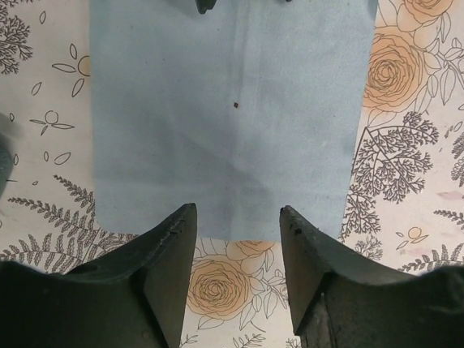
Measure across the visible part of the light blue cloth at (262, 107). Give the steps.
Real size ≈ 13.5 cm
Edges: (92, 107), (360, 107)
Size in the image = 360 − 92 = 268 px
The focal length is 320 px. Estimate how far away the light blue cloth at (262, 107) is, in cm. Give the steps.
Depth = focal length × real size / size in the image = 320 × 13.5 / 268 = 16.1 cm
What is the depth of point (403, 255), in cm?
18.0
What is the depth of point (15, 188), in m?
0.163
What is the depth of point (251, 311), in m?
0.184
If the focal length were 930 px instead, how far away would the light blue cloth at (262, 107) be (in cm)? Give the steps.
Depth = focal length × real size / size in the image = 930 × 13.5 / 268 = 46.8 cm
